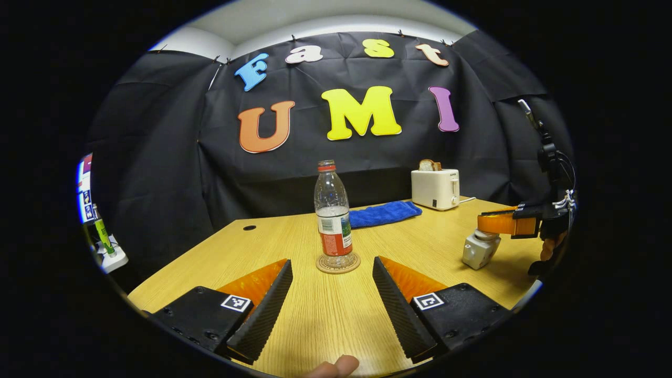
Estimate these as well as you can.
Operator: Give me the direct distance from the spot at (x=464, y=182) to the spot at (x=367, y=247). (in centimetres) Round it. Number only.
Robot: 67
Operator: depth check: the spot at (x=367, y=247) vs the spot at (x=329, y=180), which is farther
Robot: spot at (x=367, y=247)
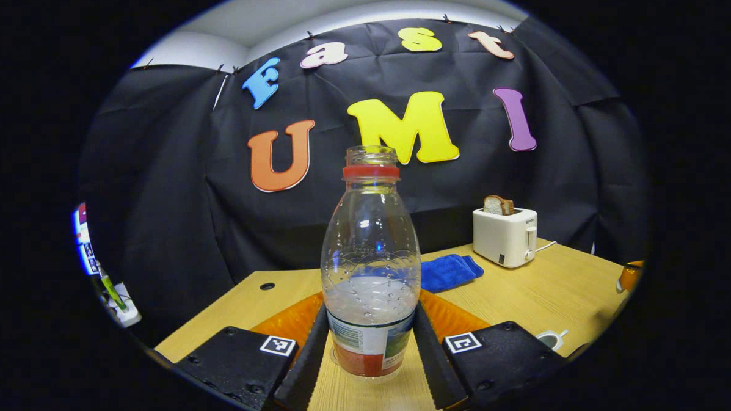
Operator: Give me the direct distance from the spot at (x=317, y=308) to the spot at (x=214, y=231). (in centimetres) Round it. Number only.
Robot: 81
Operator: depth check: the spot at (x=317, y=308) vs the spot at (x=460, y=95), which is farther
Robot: spot at (x=460, y=95)
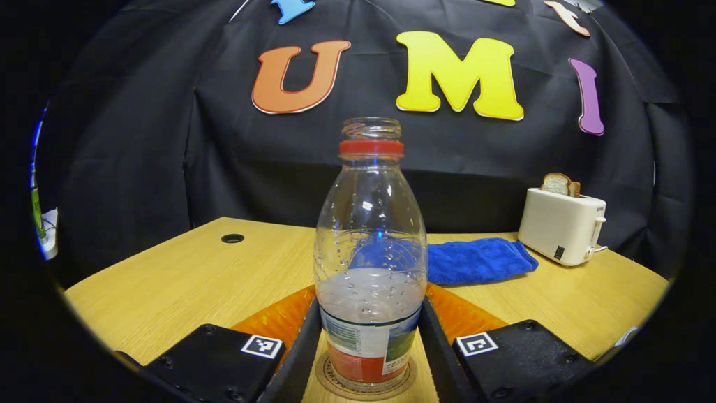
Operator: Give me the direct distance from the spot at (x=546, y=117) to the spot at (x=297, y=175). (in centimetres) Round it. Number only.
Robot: 67
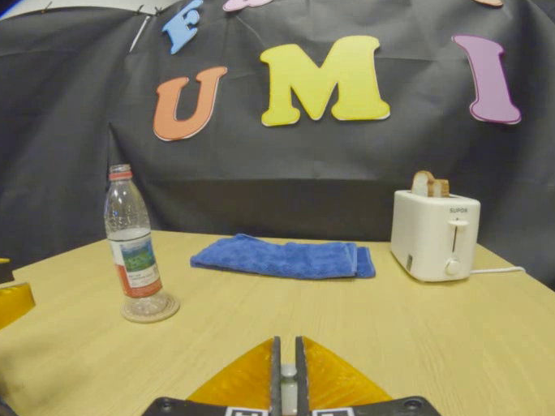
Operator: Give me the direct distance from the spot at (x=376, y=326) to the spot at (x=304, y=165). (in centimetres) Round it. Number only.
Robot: 47
